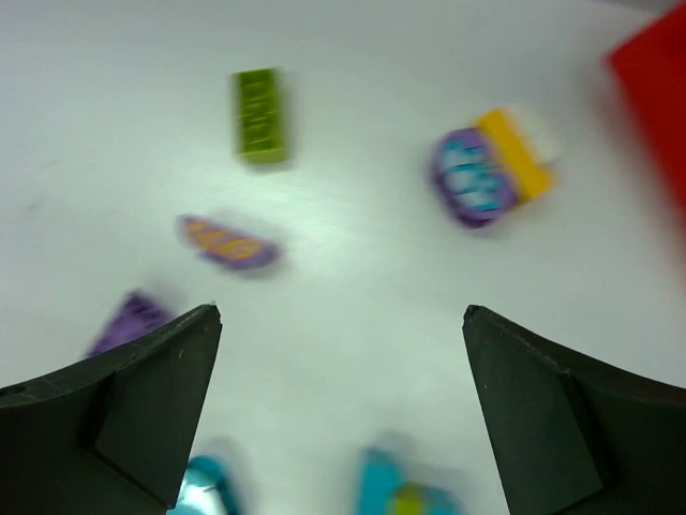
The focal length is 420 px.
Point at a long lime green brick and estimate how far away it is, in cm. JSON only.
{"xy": [261, 122], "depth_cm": 29.3}
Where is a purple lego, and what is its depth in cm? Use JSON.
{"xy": [477, 192], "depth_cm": 26.6}
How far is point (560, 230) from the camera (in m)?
0.291
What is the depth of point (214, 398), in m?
0.286
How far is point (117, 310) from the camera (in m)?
0.279
